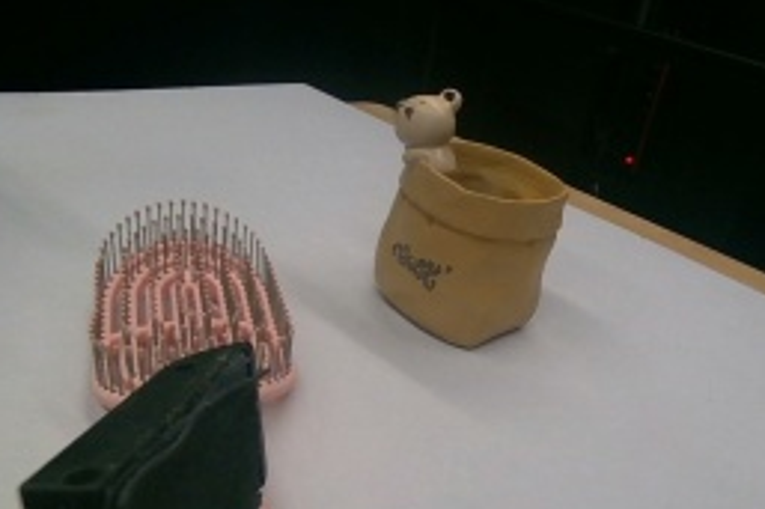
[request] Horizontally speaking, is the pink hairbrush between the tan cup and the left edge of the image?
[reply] yes
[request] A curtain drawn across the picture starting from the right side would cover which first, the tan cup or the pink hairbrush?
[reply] the tan cup
